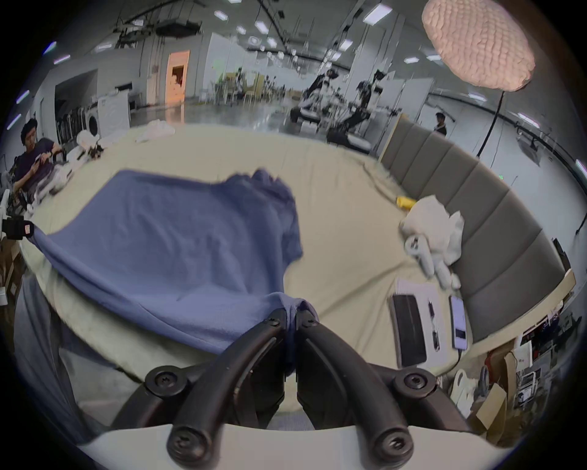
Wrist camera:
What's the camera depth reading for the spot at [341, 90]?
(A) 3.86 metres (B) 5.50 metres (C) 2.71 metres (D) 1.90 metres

A

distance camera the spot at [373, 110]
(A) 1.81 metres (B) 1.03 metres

A

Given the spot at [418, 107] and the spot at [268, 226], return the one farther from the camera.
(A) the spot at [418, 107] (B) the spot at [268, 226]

A

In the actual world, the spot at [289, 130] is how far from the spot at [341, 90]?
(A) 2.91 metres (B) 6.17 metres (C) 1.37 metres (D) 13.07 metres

A

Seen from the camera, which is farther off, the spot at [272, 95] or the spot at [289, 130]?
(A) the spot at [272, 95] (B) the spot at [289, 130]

A

